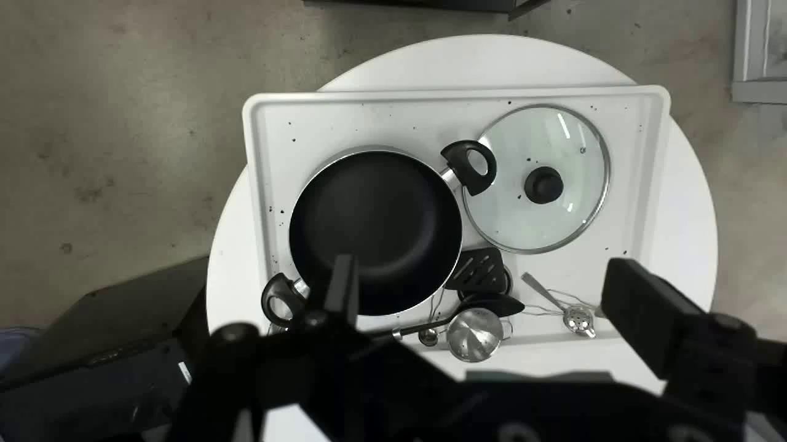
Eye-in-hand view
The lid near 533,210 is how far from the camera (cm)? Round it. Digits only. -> 75
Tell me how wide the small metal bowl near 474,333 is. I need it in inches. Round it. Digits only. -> 4
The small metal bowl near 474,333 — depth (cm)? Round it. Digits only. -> 77
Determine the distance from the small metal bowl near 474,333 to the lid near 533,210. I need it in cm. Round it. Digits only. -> 23
